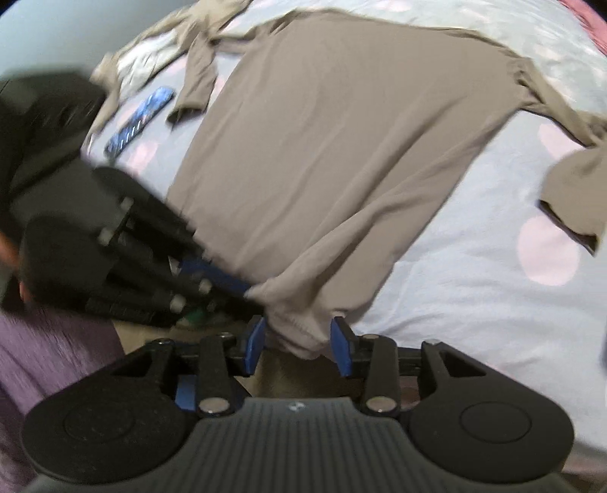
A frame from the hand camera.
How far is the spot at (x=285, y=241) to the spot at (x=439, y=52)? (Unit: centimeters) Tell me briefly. 35.6 cm
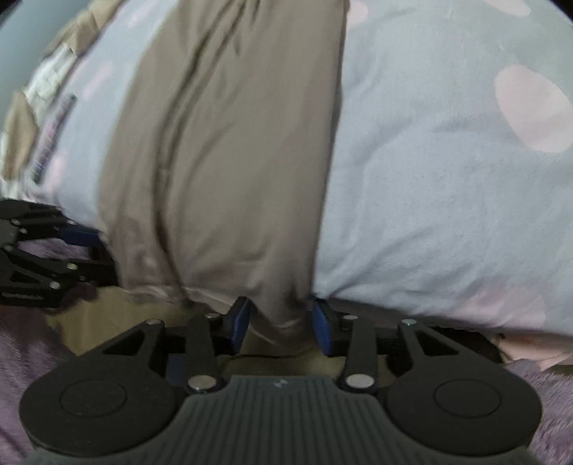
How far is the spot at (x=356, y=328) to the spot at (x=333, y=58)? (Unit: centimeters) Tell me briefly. 15.1 cm
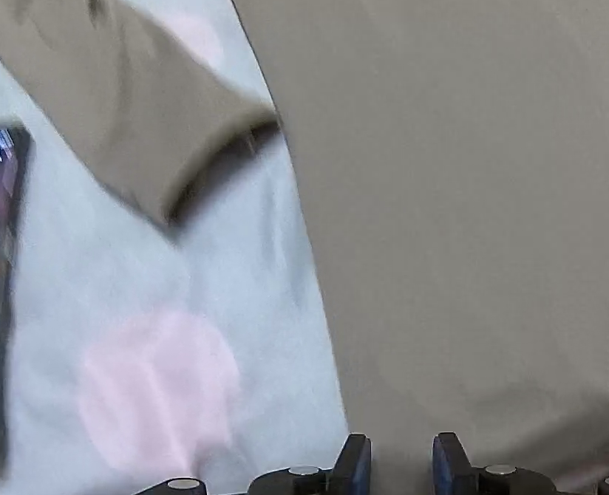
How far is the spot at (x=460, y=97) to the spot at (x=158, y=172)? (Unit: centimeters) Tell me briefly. 13.7 cm
